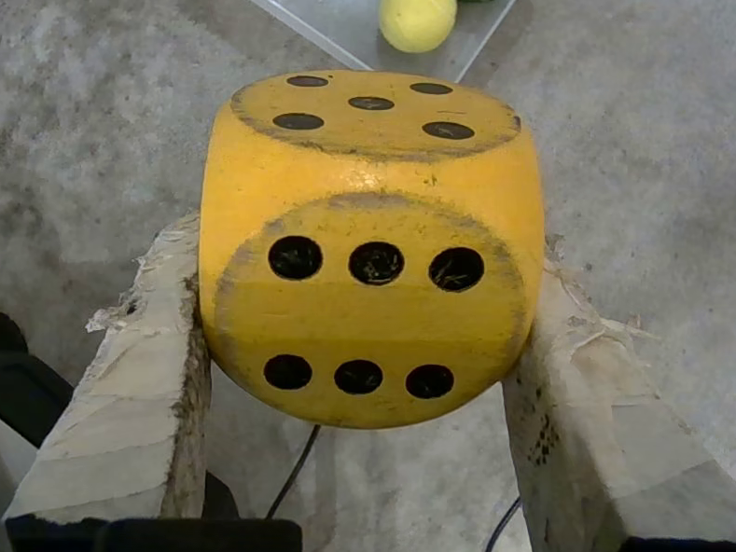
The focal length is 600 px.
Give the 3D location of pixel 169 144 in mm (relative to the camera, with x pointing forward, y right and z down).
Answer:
(545, -188, -125)

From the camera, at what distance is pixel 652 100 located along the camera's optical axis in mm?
575

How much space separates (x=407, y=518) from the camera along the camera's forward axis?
23.97 inches

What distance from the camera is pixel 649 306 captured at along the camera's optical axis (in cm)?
59.9

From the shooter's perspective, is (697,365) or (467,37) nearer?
(467,37)

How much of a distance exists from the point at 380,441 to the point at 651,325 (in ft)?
0.931

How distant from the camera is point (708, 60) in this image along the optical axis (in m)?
0.575

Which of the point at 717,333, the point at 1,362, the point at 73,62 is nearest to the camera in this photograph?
the point at 1,362

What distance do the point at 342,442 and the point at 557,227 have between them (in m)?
0.290

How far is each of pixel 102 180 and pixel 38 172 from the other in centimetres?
6.2

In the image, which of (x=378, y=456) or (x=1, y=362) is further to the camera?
(x=378, y=456)

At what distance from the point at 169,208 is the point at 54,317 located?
0.157 metres

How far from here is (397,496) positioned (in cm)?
60.5

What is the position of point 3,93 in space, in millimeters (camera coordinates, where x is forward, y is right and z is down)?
(529, -347, -174)

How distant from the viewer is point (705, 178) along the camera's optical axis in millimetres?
588

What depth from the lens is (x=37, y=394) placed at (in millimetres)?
355

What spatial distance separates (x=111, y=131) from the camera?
540 mm

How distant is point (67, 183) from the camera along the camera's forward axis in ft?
1.778

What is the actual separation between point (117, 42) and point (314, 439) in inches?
16.70

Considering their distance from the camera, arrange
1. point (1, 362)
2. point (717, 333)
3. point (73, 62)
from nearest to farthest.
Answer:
point (1, 362) → point (73, 62) → point (717, 333)

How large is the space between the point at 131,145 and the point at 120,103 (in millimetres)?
40

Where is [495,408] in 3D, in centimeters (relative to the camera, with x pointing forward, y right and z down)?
(60.0, 12.1, 12.9)
